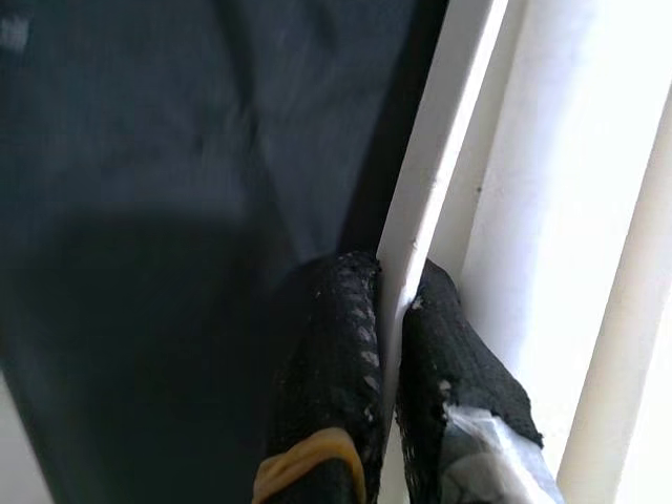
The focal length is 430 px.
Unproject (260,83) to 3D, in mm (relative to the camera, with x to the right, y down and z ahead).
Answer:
(-19, -39, 100)

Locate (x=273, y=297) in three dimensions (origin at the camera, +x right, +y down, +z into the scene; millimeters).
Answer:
(-17, 12, 105)

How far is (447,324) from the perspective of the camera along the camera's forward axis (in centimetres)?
6.6

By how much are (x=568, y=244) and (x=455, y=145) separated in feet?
0.112

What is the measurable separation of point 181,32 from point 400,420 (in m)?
0.095

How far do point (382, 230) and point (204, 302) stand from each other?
4.7 cm

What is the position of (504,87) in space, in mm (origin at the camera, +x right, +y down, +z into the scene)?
(37, -37, 95)

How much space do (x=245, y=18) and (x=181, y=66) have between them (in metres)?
0.019

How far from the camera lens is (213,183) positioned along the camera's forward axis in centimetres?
10.2

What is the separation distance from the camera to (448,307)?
7.0cm

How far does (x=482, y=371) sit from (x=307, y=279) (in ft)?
0.176

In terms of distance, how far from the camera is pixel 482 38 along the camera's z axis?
0.266 ft

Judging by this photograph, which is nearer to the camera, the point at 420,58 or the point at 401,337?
the point at 401,337

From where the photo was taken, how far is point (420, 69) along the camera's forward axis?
0.101 metres

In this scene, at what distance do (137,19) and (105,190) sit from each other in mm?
40

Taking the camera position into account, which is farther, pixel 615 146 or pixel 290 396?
pixel 615 146

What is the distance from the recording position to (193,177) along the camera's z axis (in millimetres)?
101

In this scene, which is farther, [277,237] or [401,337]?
[277,237]

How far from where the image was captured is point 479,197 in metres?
0.096

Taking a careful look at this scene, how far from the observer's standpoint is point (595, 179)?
9.1 cm

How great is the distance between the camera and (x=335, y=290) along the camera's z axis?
0.230 feet
